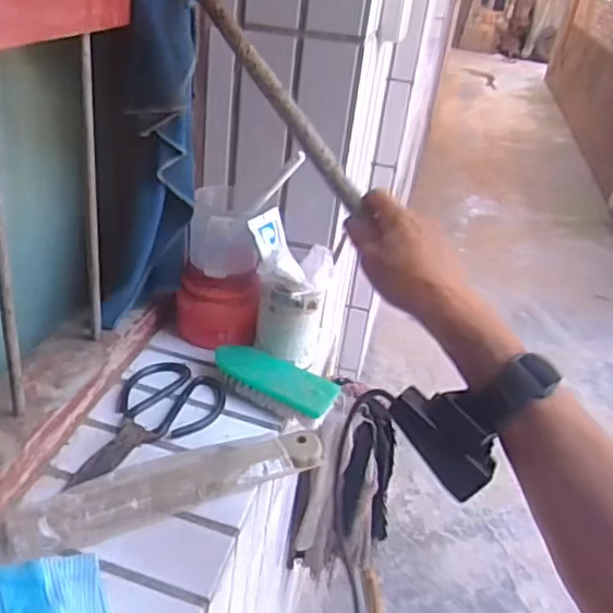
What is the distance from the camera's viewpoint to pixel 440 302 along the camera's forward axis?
1.335 ft

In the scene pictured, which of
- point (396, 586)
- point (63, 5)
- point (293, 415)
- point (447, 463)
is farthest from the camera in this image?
point (396, 586)

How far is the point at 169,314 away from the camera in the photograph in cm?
77.0

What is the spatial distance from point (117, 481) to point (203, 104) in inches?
16.70

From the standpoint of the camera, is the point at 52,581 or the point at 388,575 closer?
the point at 52,581

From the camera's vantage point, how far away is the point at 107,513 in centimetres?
52.6

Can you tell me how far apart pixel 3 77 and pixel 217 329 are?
0.343m

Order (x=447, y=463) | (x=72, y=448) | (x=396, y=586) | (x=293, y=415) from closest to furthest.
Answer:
(x=447, y=463) < (x=72, y=448) < (x=293, y=415) < (x=396, y=586)

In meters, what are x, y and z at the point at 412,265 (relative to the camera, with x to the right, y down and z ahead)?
(0.069, -0.027, 0.423)

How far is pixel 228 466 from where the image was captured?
582mm

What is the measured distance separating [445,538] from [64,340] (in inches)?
66.93

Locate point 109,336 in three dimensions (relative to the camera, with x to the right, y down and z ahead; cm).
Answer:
(-21.6, 3.3, 69.5)

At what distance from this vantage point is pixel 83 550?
51.1 cm

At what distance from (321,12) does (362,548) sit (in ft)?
2.599

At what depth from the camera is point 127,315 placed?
2.369 ft

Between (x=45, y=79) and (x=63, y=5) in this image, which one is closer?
(x=63, y=5)

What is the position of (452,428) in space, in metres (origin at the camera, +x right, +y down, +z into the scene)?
(0.085, 0.071, 0.388)

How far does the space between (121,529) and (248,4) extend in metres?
0.528

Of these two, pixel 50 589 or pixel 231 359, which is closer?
pixel 50 589

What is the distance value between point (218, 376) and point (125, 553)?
9.04 inches

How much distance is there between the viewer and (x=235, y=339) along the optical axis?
746mm

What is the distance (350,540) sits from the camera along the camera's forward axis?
3.336 ft

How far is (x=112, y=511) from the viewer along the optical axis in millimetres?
528
